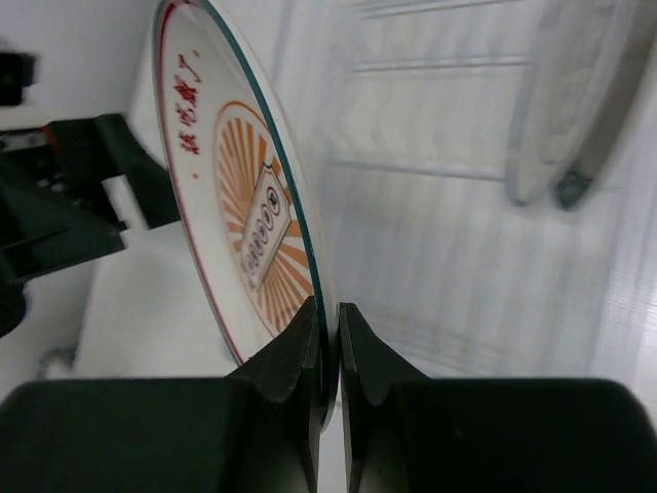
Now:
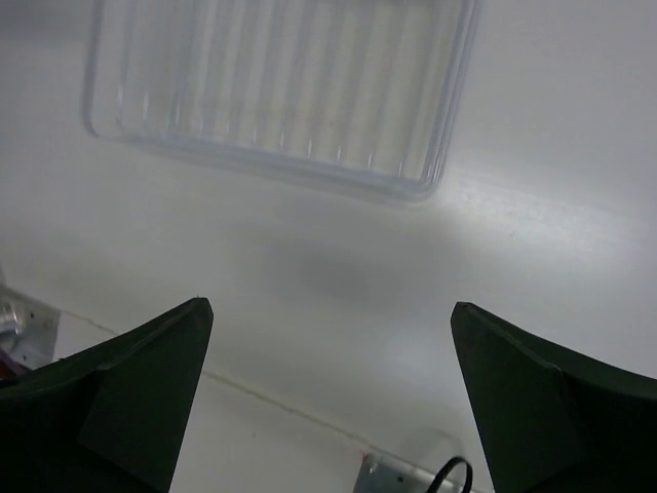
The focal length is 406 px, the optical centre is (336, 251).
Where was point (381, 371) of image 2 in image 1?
out of view
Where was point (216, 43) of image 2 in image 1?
[340, 244]
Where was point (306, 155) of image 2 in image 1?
[429, 365]
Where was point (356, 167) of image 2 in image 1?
hidden
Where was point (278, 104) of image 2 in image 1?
[400, 308]
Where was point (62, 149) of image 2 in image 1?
[204, 325]
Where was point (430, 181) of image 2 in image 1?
hidden
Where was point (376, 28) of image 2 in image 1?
[505, 239]
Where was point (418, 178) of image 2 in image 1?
hidden
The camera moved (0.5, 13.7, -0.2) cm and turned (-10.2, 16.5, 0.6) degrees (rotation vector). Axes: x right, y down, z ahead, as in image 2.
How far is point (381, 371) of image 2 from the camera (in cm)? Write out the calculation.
Same point in image 1: out of view, so can't triangulate
Depth ≈ 41.6 cm
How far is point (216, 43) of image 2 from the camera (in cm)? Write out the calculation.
Same point in image 1: (340, 244)
Lens distortion: small
Corrected for the turn = (340, 244) rotated by (10.2, -16.5, -0.6) degrees = (218, 169)
Parallax in y = 169 - 43 = 126 px
Pixels from centre = 169 - 251 = -82 px
Depth = (focal length · move down - pixels from centre · move ahead) / parallax = (406 · 13.7 - (-82) · (-0.2)) / 126 = (5562.2 - 16.4) / 126 = 5545.8 / 126 = 44.0 cm
